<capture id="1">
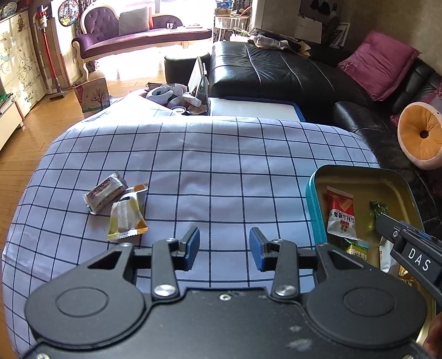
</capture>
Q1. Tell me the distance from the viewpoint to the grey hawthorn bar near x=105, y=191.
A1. 23.5 cm

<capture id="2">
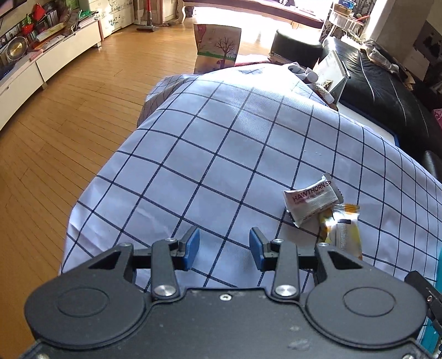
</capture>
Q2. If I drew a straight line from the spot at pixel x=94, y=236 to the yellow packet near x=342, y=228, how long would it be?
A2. 23.1 cm

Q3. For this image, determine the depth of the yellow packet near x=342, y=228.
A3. 17.1 cm

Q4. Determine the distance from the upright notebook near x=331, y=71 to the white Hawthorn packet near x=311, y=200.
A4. 65.9 cm

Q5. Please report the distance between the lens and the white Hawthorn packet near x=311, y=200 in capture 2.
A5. 18.2 cm

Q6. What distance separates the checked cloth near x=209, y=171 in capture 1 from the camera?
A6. 27.9 cm

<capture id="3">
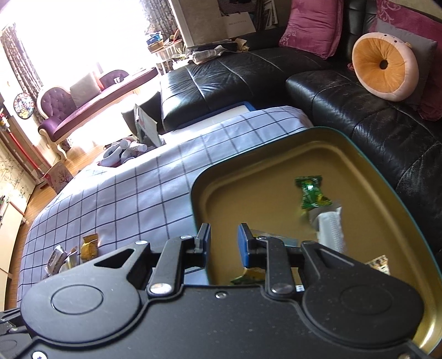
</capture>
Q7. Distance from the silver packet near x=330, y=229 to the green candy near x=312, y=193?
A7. 4.5 cm

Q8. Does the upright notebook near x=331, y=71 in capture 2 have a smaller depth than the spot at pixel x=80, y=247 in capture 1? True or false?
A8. False

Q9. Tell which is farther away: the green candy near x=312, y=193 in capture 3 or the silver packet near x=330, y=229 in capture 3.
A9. The green candy

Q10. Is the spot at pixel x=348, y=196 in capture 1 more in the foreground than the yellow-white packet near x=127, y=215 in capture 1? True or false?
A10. False

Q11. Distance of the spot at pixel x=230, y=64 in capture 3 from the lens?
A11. 126.7 cm

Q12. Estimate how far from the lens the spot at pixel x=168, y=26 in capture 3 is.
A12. 179.6 cm

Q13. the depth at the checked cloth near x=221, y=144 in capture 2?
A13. 21.1 cm

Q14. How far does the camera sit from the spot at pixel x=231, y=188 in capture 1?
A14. 26.8 cm

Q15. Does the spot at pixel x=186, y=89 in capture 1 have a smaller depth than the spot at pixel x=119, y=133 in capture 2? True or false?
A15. True

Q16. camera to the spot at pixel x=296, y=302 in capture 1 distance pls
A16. 5.5 cm

